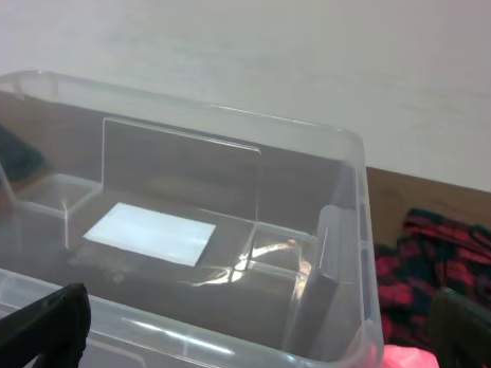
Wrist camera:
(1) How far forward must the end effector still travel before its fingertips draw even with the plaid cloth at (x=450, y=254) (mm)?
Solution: ~213 millimetres
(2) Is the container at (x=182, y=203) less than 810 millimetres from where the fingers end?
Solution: Yes
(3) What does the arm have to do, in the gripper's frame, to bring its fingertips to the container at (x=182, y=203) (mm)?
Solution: 92 millimetres to the left / 115 millimetres down / 291 millimetres forward
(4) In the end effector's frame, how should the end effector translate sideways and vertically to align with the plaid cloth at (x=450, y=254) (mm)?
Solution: 191 millimetres to the right / 131 millimetres down
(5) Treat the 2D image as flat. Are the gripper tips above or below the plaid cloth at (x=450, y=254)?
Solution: Below
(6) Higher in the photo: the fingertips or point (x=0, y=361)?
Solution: The fingertips
